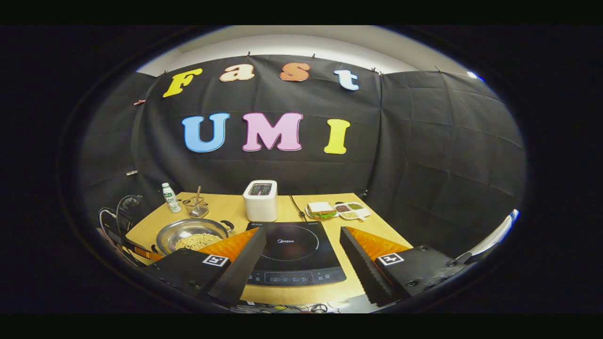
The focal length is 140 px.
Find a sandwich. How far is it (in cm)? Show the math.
Pixel: (321, 211)
Edges: (307, 210), (335, 210)
Apparent size = 335 - 307 = 28 px
Physical size ≈ 12.1 cm
Depth = focal length * physical size / apparent size = 140 * 12.1 / 28 = 60.5 cm
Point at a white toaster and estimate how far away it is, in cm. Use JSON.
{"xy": [260, 193], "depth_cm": 55.7}
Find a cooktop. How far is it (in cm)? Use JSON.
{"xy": [298, 262], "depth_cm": 33.5}
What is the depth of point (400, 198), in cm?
85.9
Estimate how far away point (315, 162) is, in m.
0.993
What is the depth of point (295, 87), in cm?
76.2
